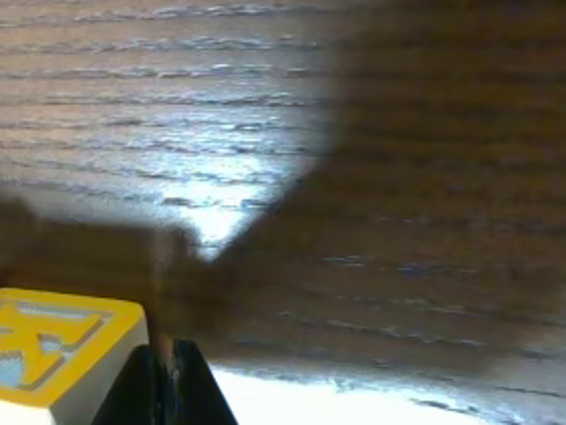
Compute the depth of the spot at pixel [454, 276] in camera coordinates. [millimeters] 89
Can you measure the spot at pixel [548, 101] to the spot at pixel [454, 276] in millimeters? 24
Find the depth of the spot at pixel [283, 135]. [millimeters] 88
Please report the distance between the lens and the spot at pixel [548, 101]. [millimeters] 80
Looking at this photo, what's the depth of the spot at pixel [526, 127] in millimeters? 81
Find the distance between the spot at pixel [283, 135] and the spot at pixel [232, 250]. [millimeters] 19
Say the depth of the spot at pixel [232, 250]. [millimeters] 96
